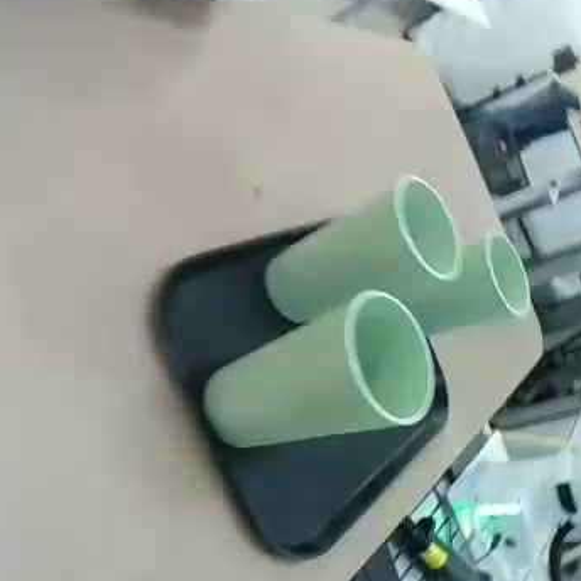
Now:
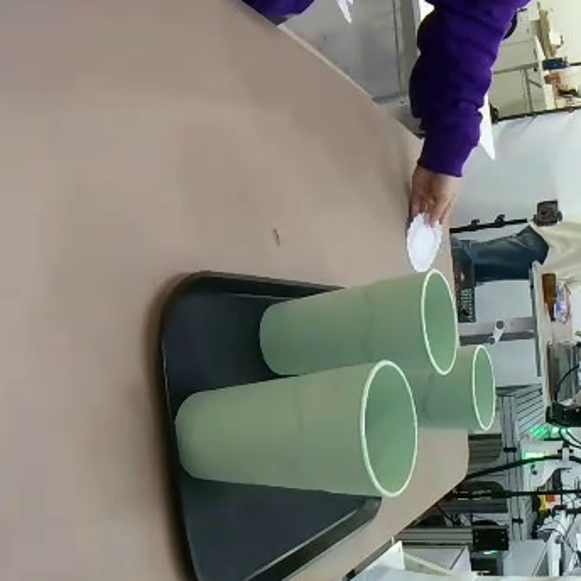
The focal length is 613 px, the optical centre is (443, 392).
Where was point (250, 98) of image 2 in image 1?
[187, 73]
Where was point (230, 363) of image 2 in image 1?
[241, 333]
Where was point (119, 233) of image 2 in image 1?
[91, 258]
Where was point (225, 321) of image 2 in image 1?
[228, 292]
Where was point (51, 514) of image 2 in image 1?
[107, 530]
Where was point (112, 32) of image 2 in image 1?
[17, 83]
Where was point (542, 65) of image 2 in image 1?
out of view
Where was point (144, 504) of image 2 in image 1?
[196, 489]
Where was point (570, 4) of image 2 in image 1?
out of view
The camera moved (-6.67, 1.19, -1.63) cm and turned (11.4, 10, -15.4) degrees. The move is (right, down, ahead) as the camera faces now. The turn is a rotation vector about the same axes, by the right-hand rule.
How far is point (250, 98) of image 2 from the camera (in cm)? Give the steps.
Same point in image 1: (187, 73)
Lens distortion: too large to triangulate
Depth by eye ≈ 51.6 cm
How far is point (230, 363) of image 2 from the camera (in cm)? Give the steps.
Same point in image 1: (241, 333)
Lens distortion: too large to triangulate
Depth by eye ≈ 48.3 cm
